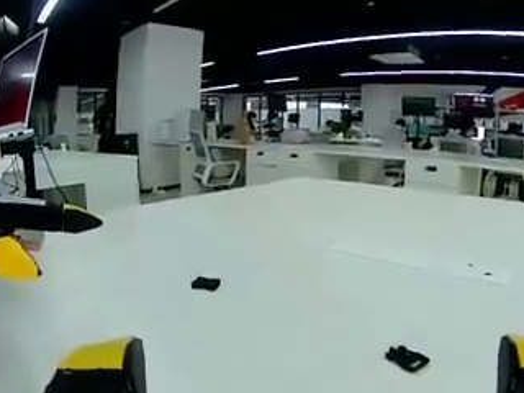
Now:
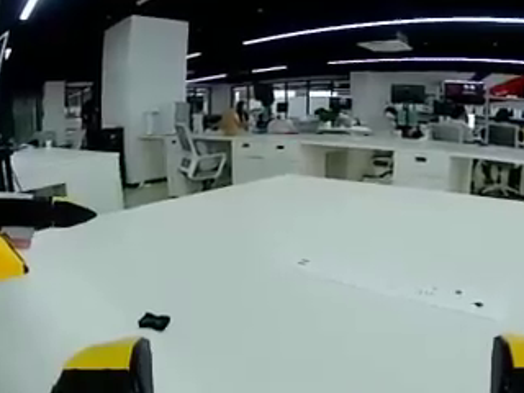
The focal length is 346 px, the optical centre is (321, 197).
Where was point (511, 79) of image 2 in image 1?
[521, 92]
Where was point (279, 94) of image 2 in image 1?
[291, 105]
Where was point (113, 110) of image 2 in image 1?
[128, 116]
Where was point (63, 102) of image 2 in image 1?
[75, 107]
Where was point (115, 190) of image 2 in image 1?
[133, 192]
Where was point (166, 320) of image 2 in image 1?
[217, 282]
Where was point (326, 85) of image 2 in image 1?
[338, 97]
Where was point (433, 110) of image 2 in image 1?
[443, 123]
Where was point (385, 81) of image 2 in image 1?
[396, 93]
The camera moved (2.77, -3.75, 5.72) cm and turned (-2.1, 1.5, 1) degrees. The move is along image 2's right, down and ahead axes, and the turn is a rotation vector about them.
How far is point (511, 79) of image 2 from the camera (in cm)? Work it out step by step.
Same point in image 1: (521, 92)
Lens distortion: too large to triangulate
Estimated depth: about 449.8 cm
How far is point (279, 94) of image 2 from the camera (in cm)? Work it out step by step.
Same point in image 1: (291, 105)
Lens distortion: small
Without the rotation = (291, 105) rotated by (2.1, -1.5, -1) degrees = (280, 92)
Shift in y = 92 - 94 = -2 px, too small to triangulate
Estimated depth: about 507.0 cm
